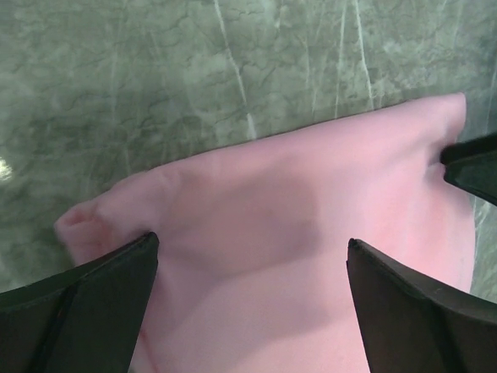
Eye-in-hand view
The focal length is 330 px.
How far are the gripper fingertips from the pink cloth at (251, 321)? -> 6.4 centimeters
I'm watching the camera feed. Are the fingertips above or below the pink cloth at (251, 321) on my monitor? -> above
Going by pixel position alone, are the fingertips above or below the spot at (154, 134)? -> below
